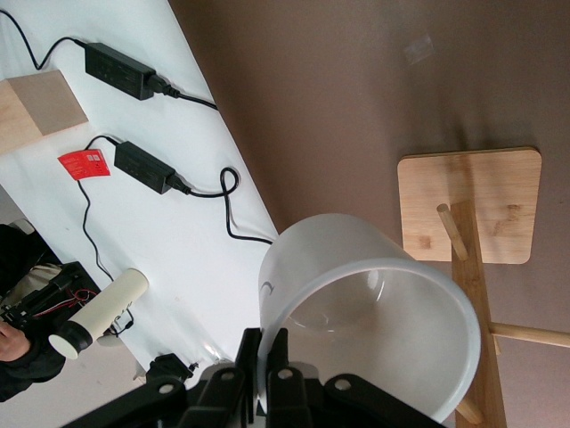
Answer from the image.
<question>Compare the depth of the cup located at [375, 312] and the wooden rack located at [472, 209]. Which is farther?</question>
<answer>wooden rack</answer>
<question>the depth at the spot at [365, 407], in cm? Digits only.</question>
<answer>9.8</answer>
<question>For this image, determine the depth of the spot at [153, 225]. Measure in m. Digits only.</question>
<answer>0.713</answer>
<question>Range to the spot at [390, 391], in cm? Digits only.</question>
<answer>17.2</answer>
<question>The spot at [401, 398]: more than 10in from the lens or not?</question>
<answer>Nope.</answer>
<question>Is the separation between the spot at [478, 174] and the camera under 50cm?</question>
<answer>Yep.</answer>
